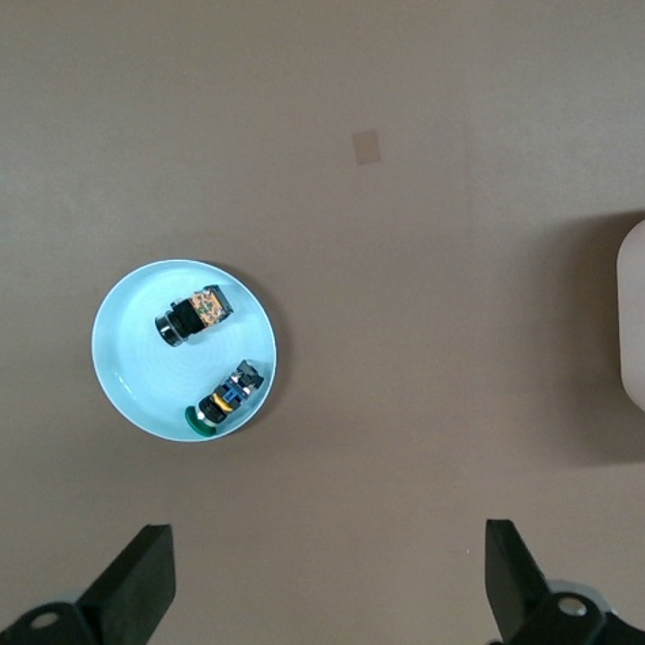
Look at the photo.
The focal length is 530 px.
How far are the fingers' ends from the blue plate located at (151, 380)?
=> 442 mm
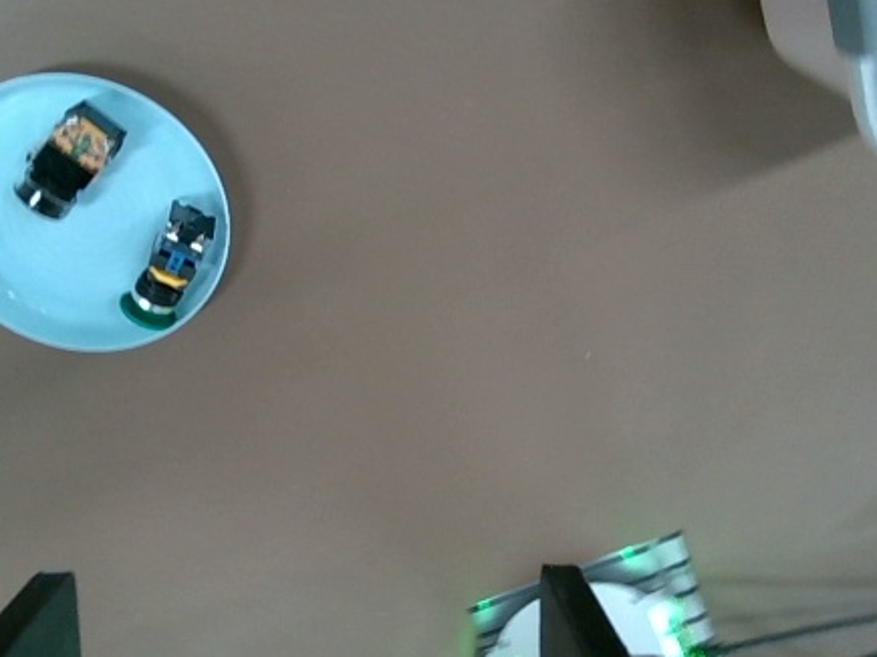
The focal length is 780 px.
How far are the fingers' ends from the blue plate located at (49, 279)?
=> 417 mm
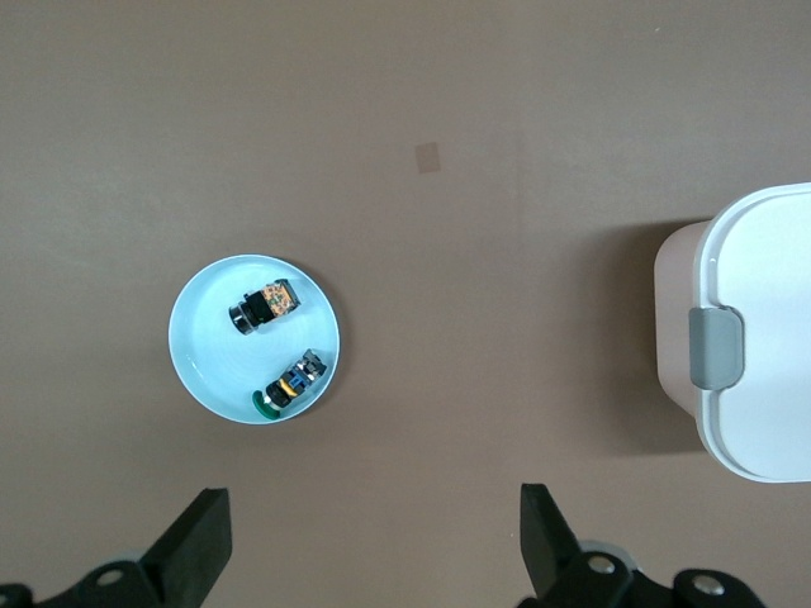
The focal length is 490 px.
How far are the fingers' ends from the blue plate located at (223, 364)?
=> 436 mm
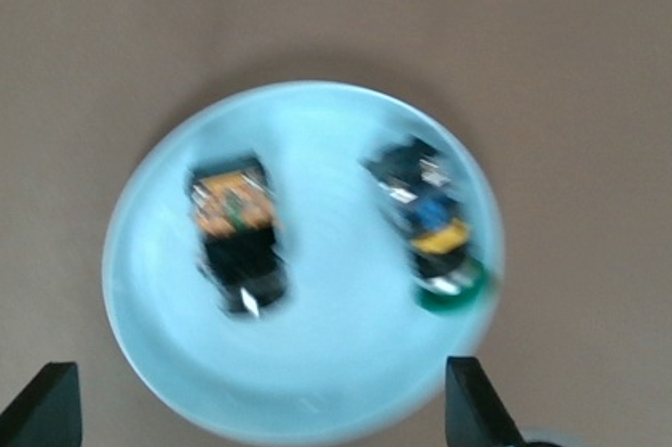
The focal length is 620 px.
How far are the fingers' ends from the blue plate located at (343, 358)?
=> 174 mm
